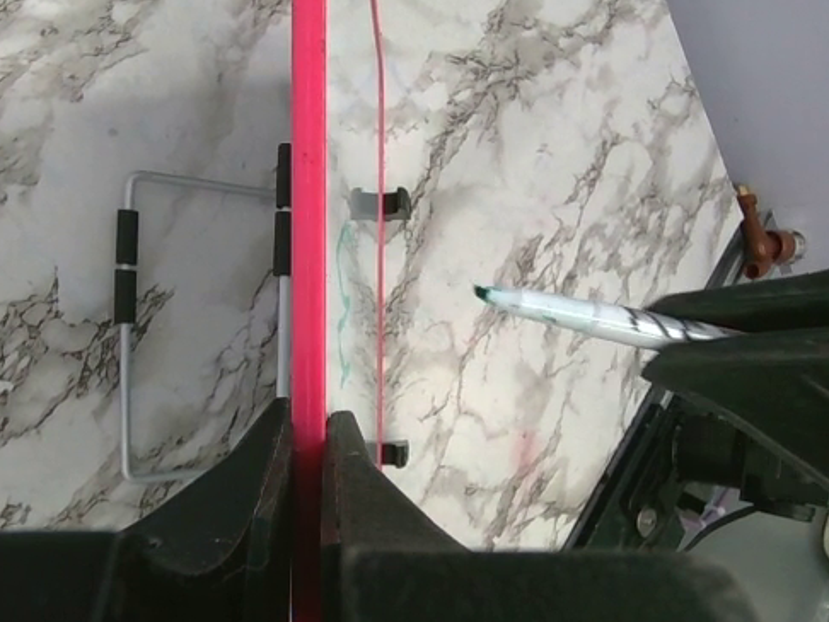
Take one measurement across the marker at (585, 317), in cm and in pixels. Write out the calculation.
Real span ~ 5.9 cm
Edges: (476, 296), (699, 340)
Apparent span = sqrt((699 - 476)**2 + (340 - 296)**2) = 227 px
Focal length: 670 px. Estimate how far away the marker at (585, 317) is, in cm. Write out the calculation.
Distance from the camera = focal length * real span / apparent span = 670 * 5.9 / 227 = 17.4 cm
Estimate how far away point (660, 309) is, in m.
0.182
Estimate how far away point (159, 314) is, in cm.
33.8
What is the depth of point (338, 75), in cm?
40.1
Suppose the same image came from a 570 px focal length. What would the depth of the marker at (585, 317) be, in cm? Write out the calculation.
Distance from the camera = focal length * real span / apparent span = 570 * 5.9 / 227 = 14.8 cm
